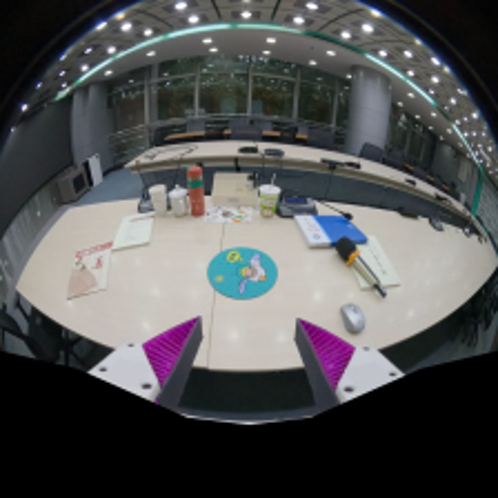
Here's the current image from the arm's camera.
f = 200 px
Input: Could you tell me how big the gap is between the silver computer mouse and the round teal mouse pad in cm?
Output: 22
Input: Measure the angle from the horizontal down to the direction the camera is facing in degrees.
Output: 41
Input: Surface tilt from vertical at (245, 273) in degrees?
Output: 89
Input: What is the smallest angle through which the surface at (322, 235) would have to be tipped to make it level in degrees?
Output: 1
